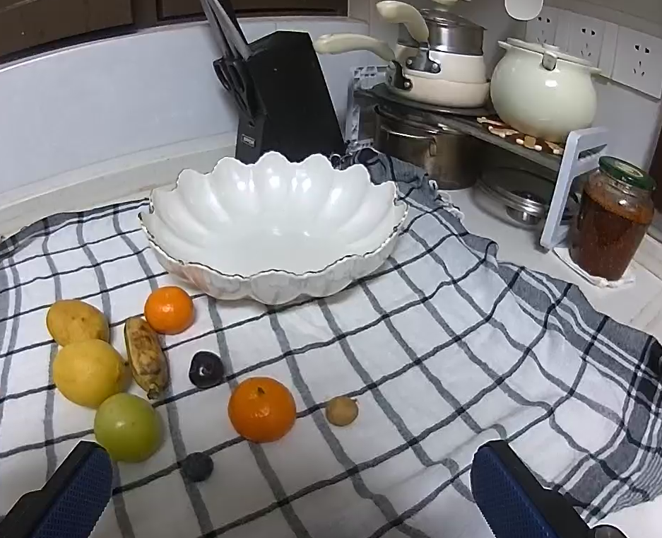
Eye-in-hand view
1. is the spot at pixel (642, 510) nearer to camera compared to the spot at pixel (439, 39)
Yes
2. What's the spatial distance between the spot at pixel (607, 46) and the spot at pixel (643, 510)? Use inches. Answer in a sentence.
The segment joining the spot at pixel (607, 46) and the spot at pixel (643, 510) has a length of 24.1 in.
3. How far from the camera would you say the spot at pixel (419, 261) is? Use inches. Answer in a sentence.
The camera's distance to the spot at pixel (419, 261) comes out to 19.8 in.
